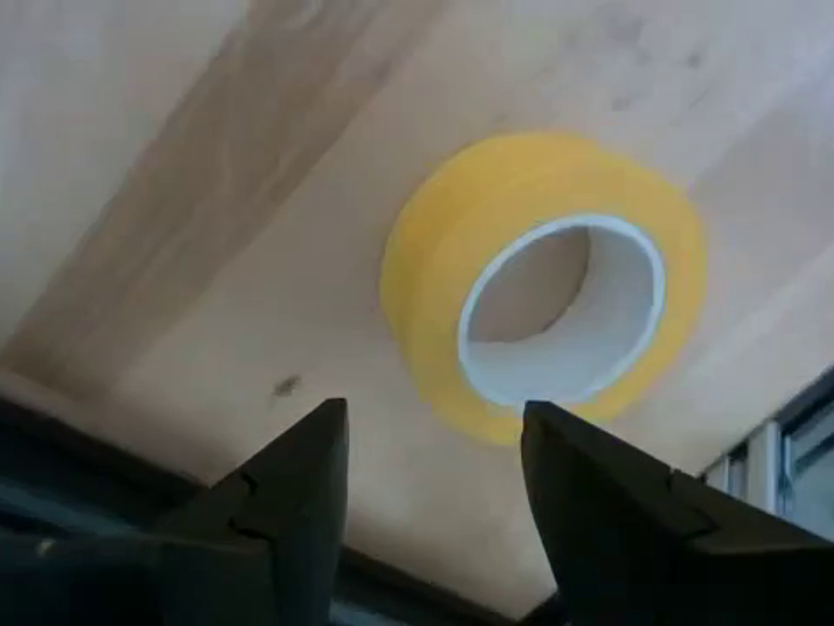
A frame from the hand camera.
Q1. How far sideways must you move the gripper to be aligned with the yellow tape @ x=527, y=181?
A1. 0.7 inches to the right

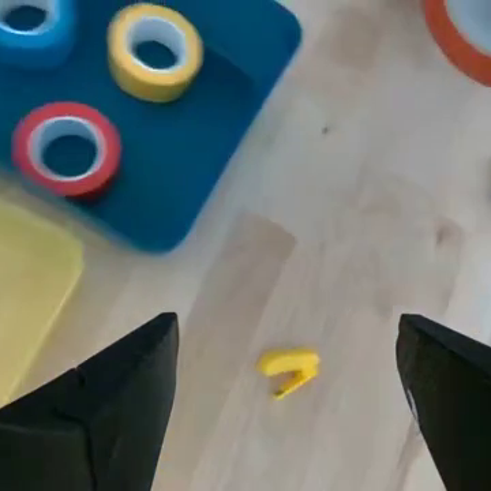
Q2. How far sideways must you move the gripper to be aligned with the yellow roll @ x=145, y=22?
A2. 3.1 inches to the left

